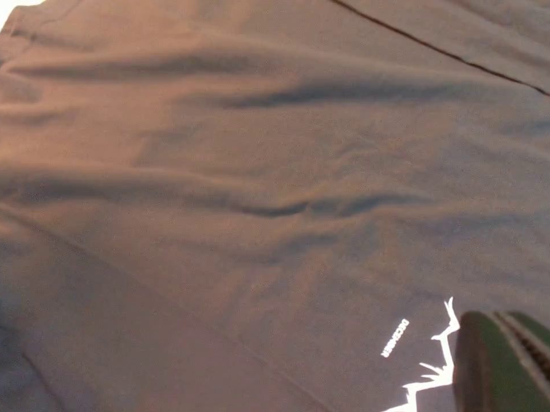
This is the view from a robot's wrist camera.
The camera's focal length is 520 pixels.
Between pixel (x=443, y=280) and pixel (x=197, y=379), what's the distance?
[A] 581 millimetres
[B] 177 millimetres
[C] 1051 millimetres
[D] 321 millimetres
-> B
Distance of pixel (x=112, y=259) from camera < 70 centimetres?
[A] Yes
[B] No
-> A
